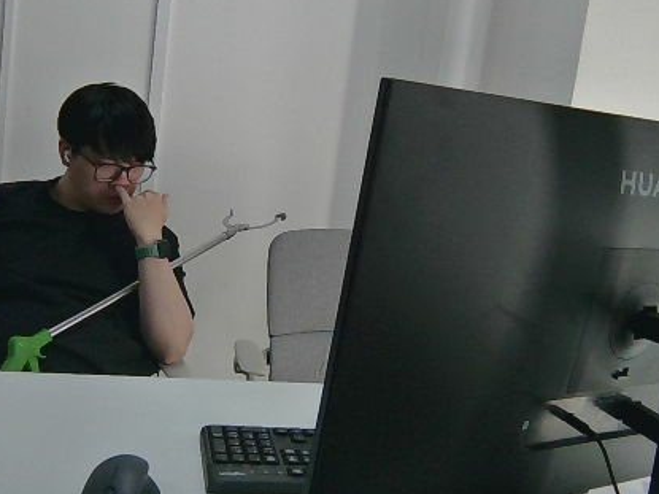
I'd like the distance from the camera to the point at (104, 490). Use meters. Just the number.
0.723
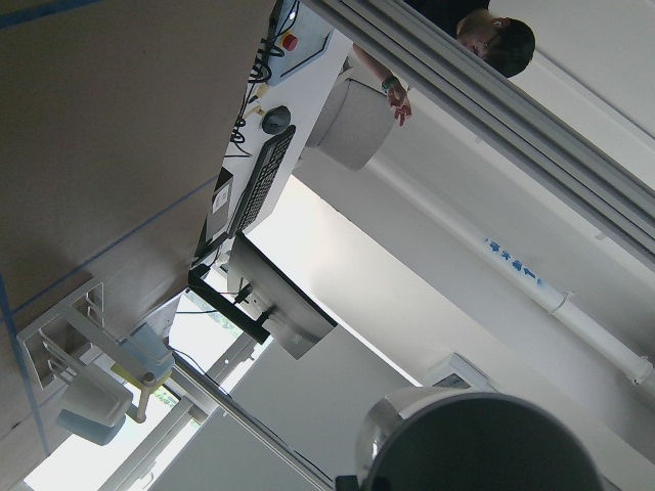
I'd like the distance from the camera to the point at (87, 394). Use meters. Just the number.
0.693
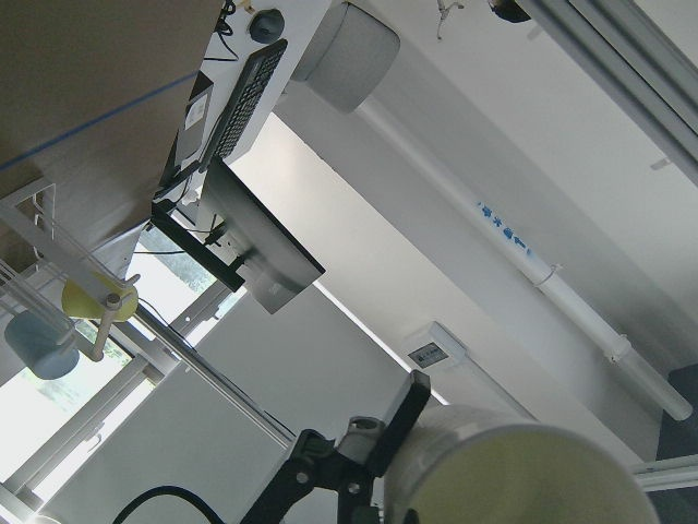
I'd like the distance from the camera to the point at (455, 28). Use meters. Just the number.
2.404
